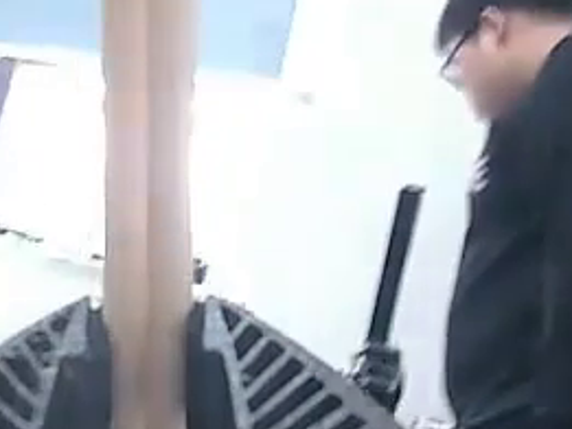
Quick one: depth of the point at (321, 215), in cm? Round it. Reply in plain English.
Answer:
The range from the camera to the point at (321, 215) is 201 centimetres.
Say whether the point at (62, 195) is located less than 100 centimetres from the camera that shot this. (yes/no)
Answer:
No
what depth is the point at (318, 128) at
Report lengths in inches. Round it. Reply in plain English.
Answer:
From the viewpoint of this photo, the point at (318, 128) is 81 inches away.
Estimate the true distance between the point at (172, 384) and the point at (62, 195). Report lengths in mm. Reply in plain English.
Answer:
The vector from the point at (172, 384) to the point at (62, 195) has a length of 2209 millimetres.
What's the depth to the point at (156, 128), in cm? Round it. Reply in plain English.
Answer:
Looking through the camera, the point at (156, 128) is about 12 centimetres away.
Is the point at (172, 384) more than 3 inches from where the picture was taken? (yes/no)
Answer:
Yes
